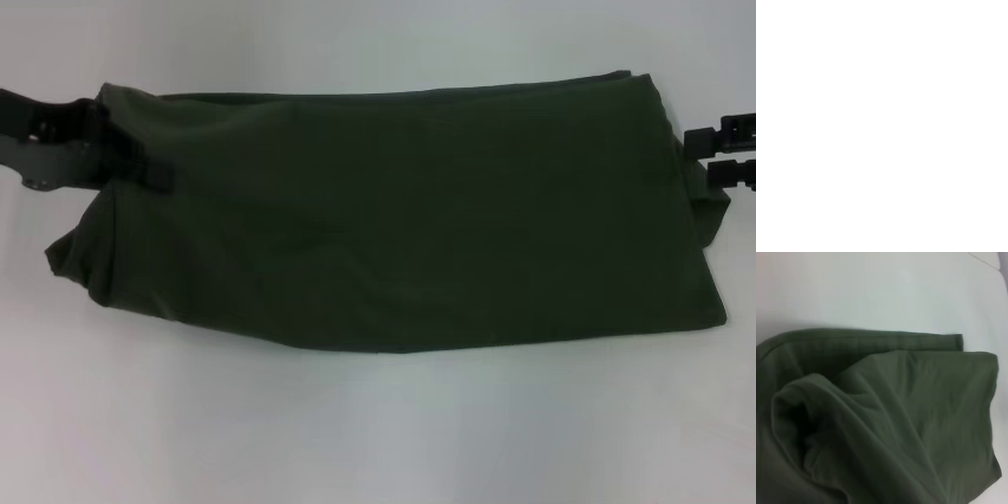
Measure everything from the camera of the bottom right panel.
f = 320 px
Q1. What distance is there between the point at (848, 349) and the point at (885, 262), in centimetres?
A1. around 16.1 cm

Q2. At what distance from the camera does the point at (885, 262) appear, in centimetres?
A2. around 43.0 cm

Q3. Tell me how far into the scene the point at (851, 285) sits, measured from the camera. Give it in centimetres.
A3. around 36.5 cm

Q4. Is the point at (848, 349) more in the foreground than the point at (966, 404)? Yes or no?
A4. yes

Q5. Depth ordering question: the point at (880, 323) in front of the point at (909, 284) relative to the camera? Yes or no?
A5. yes

